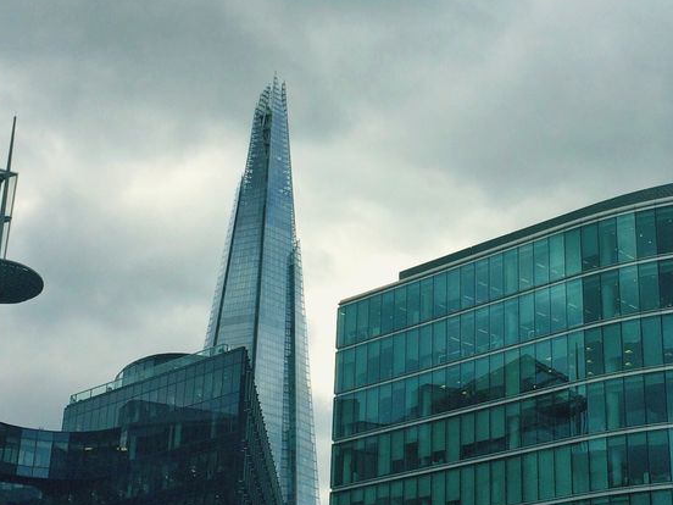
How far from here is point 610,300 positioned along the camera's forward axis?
3091 inches

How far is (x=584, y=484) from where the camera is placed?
7583 cm

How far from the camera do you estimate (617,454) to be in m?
74.8

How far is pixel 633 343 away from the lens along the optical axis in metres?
76.3

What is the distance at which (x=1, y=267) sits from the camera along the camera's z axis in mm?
72962

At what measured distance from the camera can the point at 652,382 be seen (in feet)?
245

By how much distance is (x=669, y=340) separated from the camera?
7488 centimetres

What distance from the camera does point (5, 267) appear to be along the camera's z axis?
7295 cm

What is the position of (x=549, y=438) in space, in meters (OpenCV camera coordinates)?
(13.65, 11.91, 78.82)

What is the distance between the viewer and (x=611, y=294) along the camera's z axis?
78567 millimetres

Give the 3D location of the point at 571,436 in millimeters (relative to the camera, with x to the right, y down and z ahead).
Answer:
(14848, 11594, 77671)
